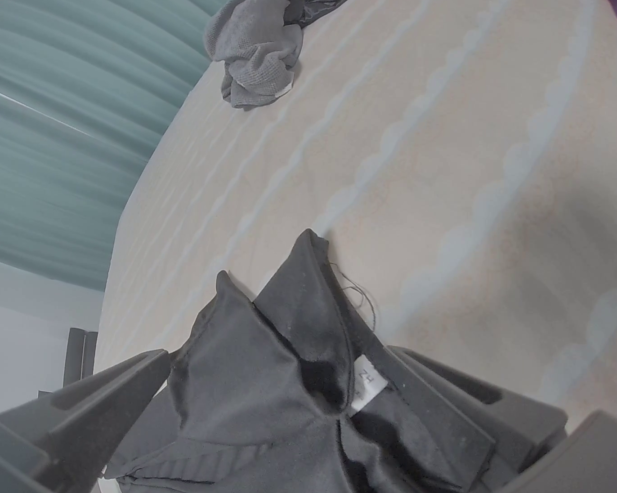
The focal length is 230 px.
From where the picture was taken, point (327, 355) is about 12.3 cm away.
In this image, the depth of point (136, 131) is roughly 114.3 cm.
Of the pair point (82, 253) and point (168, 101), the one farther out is point (82, 253).
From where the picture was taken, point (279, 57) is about 24.2 cm away.
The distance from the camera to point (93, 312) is 174.9 cm.
